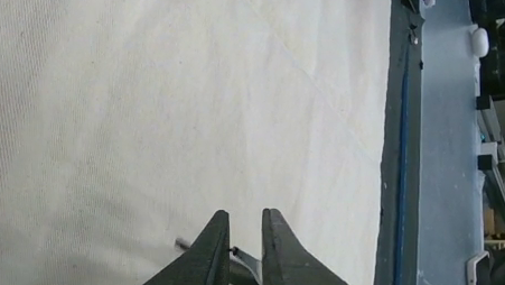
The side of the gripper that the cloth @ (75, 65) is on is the left.
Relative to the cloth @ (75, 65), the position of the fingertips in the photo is lower.
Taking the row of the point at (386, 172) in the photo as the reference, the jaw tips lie below it.
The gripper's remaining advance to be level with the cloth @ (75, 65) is 4 centimeters.
